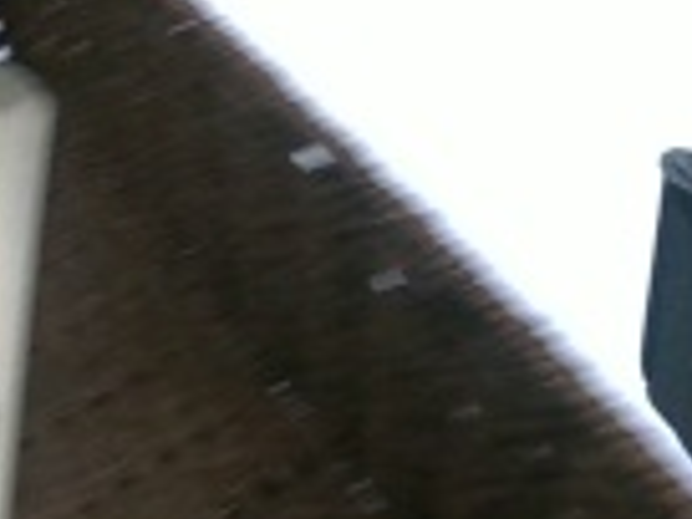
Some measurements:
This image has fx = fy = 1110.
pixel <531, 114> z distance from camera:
397 mm
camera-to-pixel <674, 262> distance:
104 mm
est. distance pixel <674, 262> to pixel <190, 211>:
216 mm
